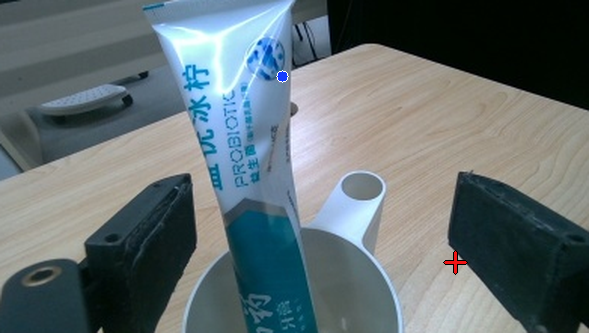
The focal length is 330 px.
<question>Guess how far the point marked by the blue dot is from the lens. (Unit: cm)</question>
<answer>9.5</answer>
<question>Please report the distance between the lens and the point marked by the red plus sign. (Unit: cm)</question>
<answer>22.7</answer>
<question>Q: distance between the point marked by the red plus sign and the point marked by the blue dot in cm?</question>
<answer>19.9</answer>
